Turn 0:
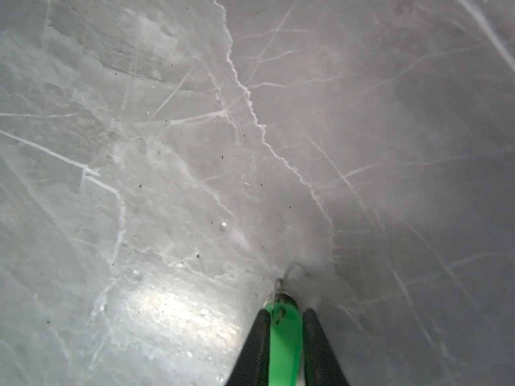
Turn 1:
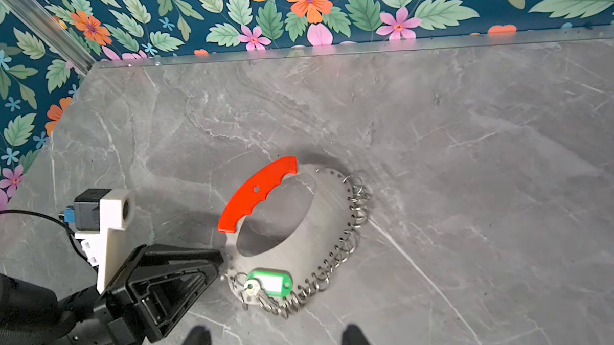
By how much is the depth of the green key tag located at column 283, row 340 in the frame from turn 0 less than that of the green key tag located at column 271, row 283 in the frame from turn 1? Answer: 29.2 cm
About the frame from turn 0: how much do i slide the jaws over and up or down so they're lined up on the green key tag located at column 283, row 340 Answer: 0.0 cm to the right, 0.6 cm down
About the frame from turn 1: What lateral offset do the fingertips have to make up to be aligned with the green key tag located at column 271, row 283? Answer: 0.3 cm to the right
